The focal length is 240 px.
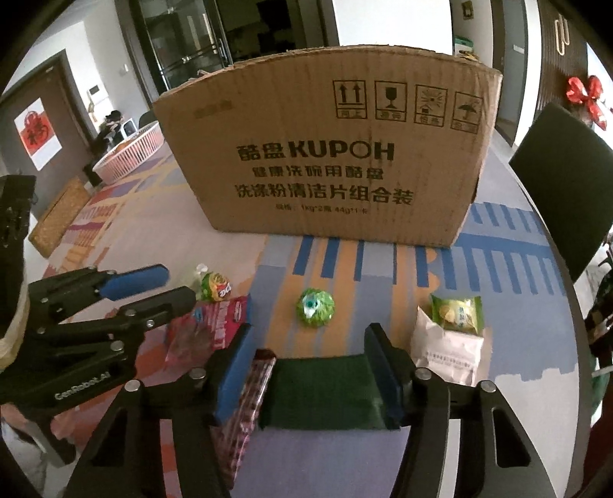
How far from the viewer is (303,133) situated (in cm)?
12.6

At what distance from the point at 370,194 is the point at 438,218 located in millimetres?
54

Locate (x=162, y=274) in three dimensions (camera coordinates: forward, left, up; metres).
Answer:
(0.155, 0.113, -0.008)

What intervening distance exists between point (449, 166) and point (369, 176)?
2.08 inches

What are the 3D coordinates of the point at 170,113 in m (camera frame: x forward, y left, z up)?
(0.123, 0.101, 0.109)

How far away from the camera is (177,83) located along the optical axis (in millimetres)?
1231

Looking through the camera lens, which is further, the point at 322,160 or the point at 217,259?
the point at 217,259

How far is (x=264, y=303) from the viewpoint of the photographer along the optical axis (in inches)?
7.08

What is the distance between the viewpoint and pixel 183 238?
24.5 centimetres

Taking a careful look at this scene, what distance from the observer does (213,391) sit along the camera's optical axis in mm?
66

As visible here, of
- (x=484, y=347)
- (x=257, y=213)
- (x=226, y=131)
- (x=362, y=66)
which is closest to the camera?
(x=362, y=66)

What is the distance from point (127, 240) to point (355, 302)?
1.073 feet

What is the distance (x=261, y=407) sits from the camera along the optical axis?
117mm

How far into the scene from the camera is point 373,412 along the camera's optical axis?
0.115 m

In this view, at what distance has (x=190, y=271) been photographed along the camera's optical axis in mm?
212

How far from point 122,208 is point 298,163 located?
41.1cm

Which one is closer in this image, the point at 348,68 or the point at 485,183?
the point at 348,68

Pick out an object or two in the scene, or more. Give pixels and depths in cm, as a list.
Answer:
- white pouch (448, 352): 11.0 cm
- brown bar (249, 394): 11.9 cm
- flat dark green packet (322, 394): 12.6 cm
